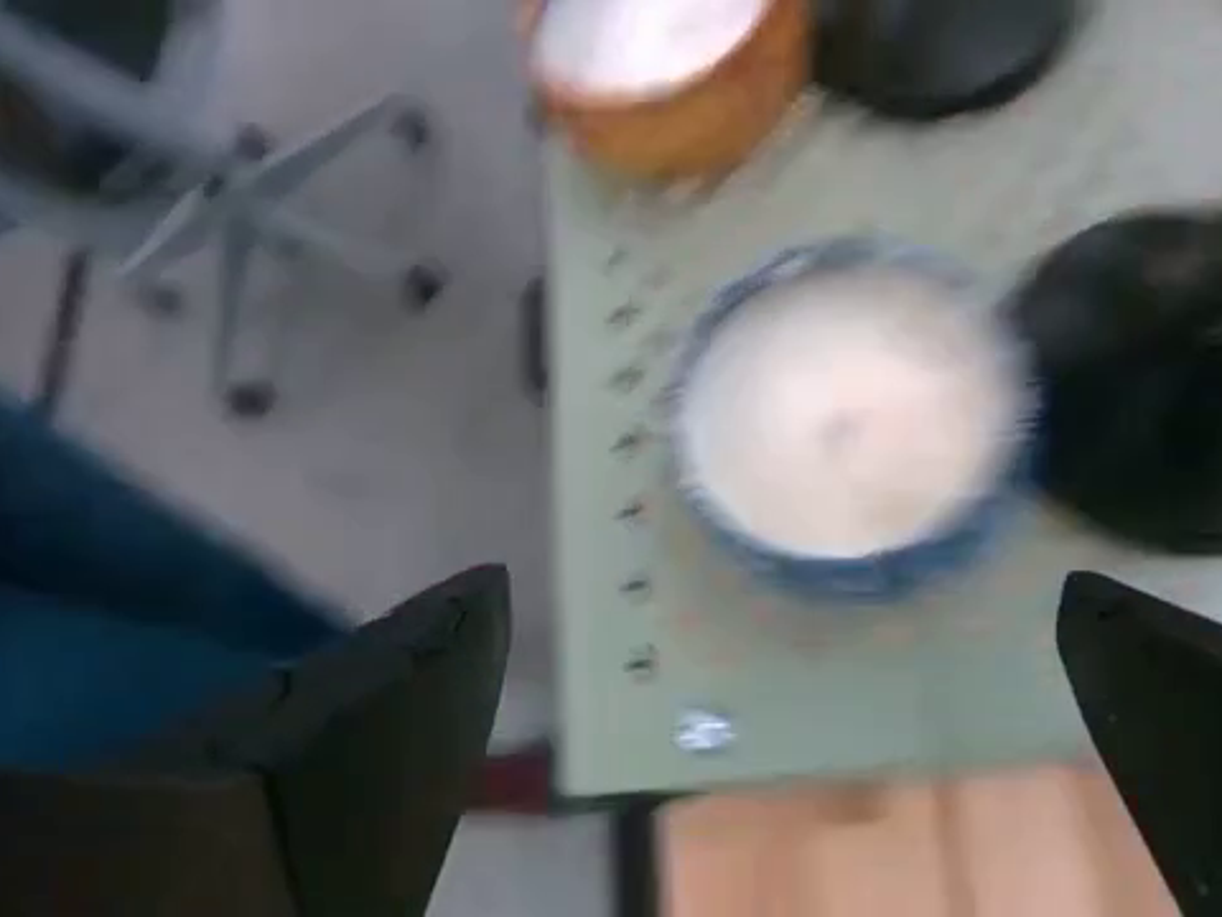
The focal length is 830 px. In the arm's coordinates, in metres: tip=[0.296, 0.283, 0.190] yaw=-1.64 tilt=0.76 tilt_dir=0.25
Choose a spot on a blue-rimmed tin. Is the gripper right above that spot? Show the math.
Blue-rimmed tin: at (877, 576)
Spot straight below the gripper: (844, 647)
Gap right in the picture: about 0.007 m
Gap up in the picture: about 0.012 m
Picture right, in the arm's axes = (cos(yaw), sin(yaw)) = (cos(-1.64), sin(-1.64)) = (-0.069, -0.998)
Picture up, in the arm's axes = (-sin(yaw), cos(yaw)) = (0.998, -0.069)
Move = gap right * picture right + gap up * picture up = 0.007 * (-0.069, -0.998) + 0.012 * (0.998, -0.069) = (0.011, -0.008) m
New position = tip + move = (0.296, 0.283) + (0.011, -0.008) = (0.307, 0.275) m
Distance to move = sqrt(0.011^2 + (-0.008)^2) = 0.014 m
Lined up (within 0.02 m)? 0.014 < 0.02, so yes
